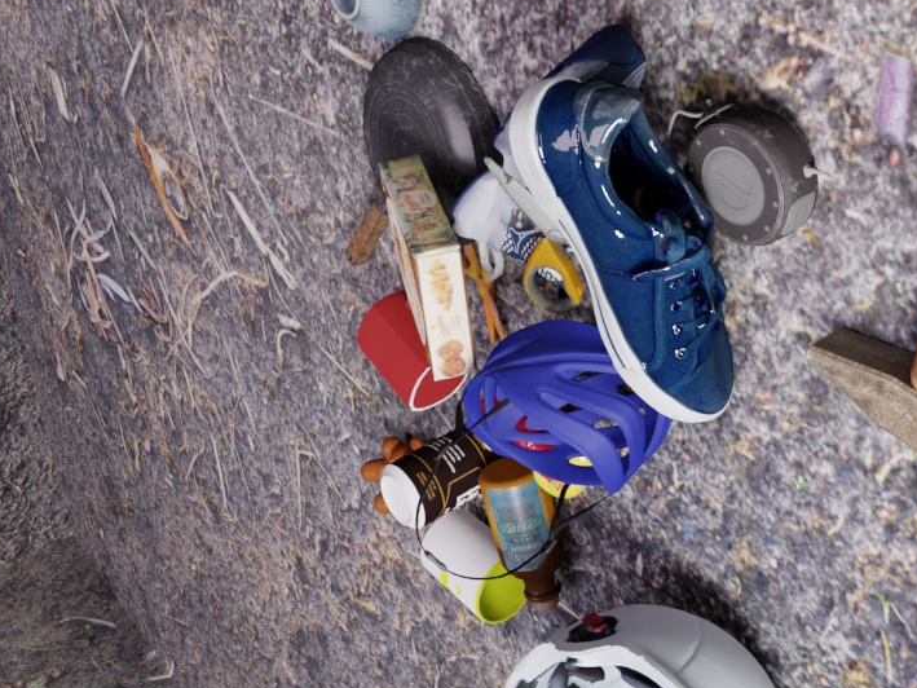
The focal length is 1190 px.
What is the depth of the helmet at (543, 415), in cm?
97.1
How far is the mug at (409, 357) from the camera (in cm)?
122.5
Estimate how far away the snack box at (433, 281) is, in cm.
104.5
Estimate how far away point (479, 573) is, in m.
1.257
